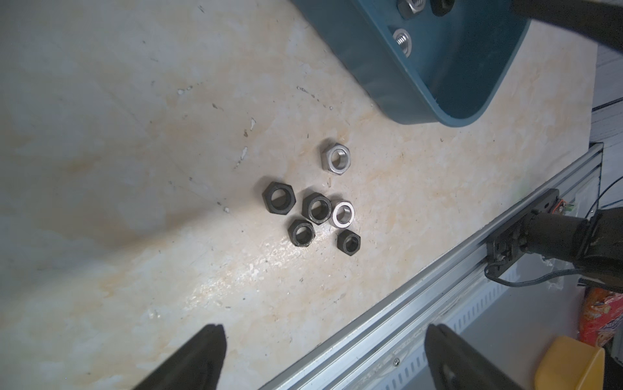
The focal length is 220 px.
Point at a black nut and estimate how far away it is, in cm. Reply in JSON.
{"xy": [280, 205], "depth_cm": 18.2}
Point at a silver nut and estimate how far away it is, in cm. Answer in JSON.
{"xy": [336, 155], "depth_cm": 19.9}
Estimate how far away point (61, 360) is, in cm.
14.0
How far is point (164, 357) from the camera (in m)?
0.17
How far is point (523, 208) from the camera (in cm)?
36.2
